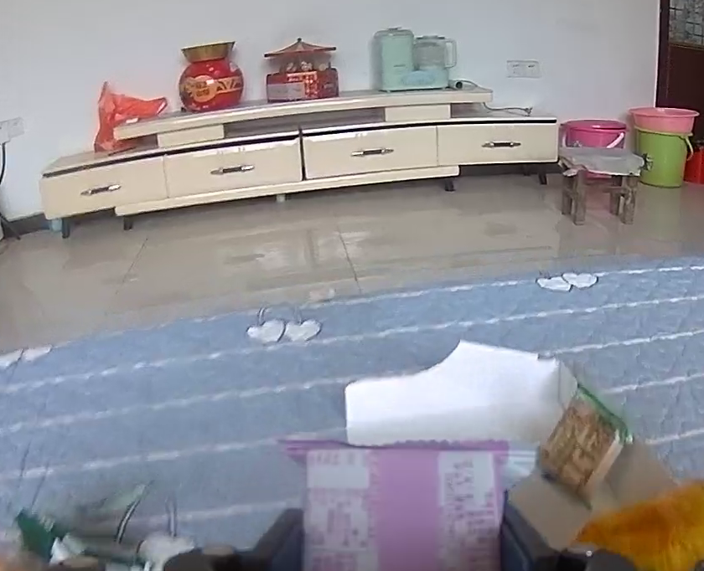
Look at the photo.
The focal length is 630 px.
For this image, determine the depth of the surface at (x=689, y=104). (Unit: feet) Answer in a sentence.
Measured from the camera, the surface at (x=689, y=104) is 8.7 feet away.

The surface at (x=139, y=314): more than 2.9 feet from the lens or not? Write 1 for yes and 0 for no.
1

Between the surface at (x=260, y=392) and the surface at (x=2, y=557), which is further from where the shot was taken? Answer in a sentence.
Ranking the surface at (x=2, y=557) and the surface at (x=260, y=392) by depth, the farther comes out as the surface at (x=260, y=392).

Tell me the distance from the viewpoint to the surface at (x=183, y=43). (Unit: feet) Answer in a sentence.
The surface at (x=183, y=43) sits 7.9 feet from the camera.

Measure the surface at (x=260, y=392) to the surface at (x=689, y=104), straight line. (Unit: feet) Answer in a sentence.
Going straight from the surface at (x=260, y=392) to the surface at (x=689, y=104) covers 9.5 feet.

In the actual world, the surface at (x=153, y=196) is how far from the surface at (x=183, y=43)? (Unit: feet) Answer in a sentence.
The vector from the surface at (x=153, y=196) to the surface at (x=183, y=43) has a length of 2.1 feet.

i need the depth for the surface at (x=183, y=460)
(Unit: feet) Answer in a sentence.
Relative to the camera, the surface at (x=183, y=460) sits at a depth of 1.3 feet.

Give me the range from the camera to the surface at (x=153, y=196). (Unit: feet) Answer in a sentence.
The estimated depth of the surface at (x=153, y=196) from the camera is 8.0 feet.

